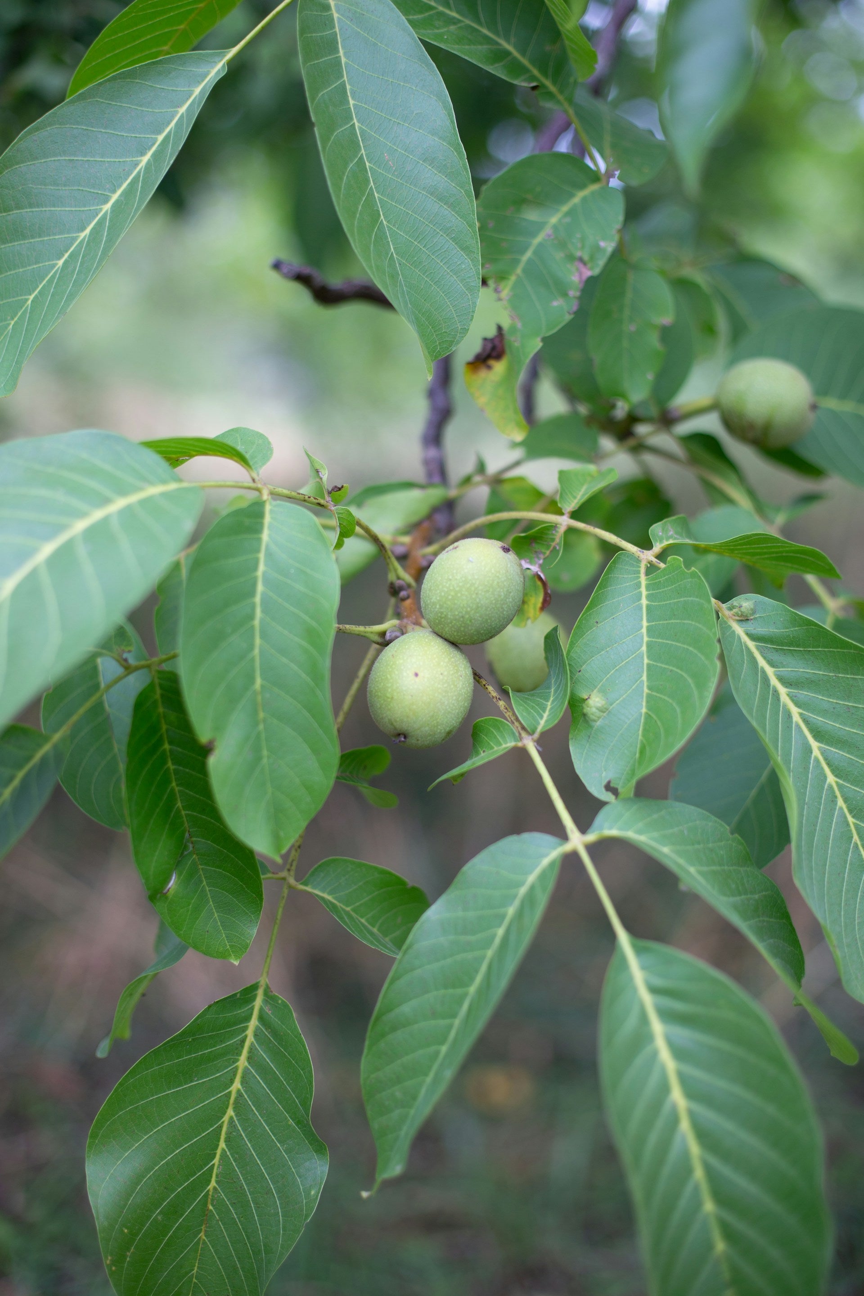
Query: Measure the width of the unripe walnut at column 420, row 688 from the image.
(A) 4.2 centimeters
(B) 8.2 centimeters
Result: (A)
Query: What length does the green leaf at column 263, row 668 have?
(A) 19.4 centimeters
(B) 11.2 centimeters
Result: (B)
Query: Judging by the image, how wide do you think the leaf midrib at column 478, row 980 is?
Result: 0.2 centimeters
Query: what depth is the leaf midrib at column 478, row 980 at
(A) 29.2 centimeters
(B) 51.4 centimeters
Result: (A)
